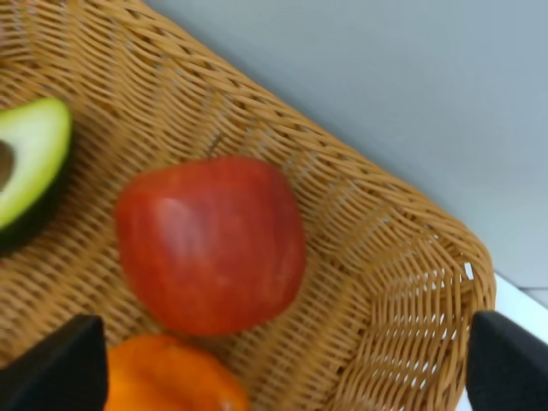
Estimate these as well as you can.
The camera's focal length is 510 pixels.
Tell me how wide the apple at column 211, row 242 is. I need it in meters. Answer in JSON.
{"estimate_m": 0.074}
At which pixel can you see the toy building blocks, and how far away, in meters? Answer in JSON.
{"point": null, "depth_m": null}
